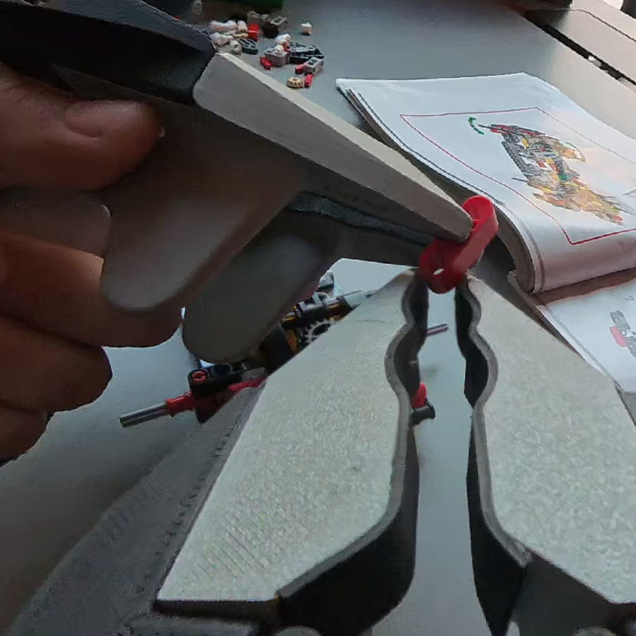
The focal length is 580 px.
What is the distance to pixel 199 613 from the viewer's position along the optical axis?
6.7 centimetres

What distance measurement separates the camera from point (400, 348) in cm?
10.6

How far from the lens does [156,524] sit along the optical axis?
78mm

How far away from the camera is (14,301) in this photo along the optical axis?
0.512 ft

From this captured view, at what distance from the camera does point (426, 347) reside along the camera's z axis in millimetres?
269

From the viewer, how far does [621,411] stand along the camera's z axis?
0.083 meters

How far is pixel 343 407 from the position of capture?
0.304 ft

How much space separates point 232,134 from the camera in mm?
132

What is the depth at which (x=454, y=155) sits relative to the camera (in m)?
0.371
